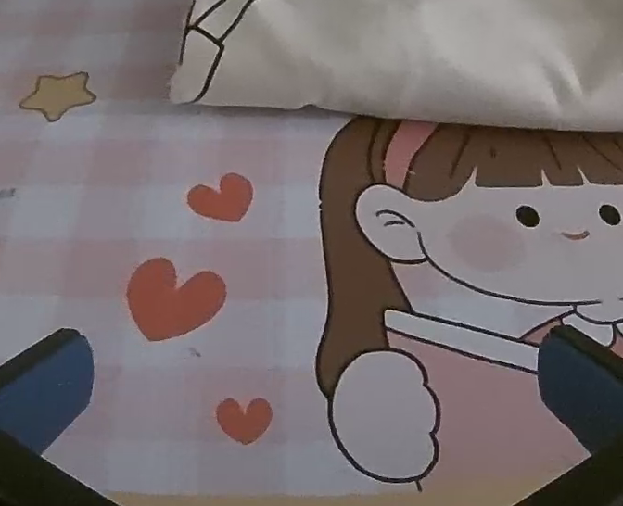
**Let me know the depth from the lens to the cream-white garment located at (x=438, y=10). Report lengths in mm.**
Approx. 270 mm

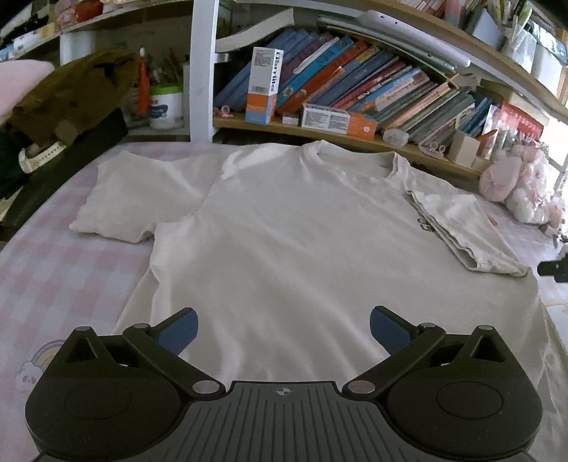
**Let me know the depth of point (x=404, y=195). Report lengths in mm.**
Approx. 378 mm

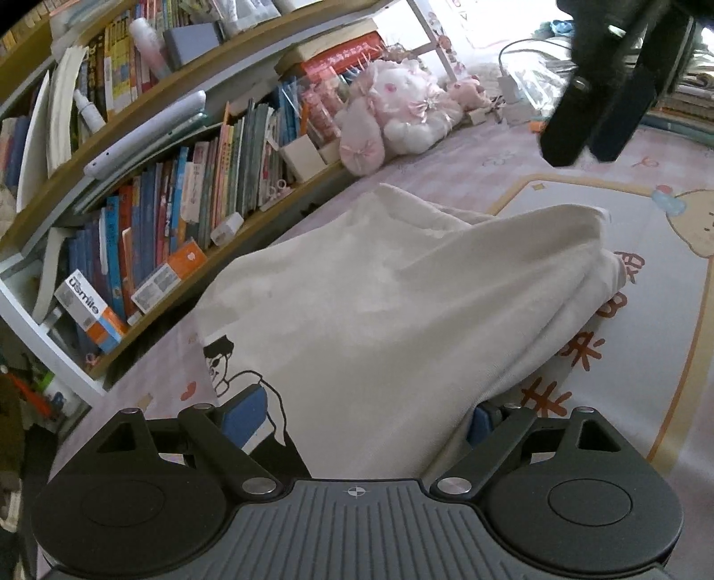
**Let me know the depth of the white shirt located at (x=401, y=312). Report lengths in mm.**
Approx. 202 mm

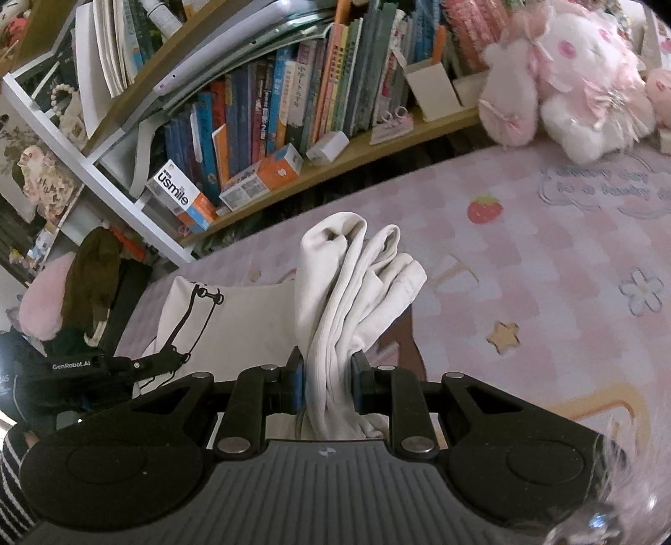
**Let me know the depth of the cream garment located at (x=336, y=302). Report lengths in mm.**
Approx. 127 mm

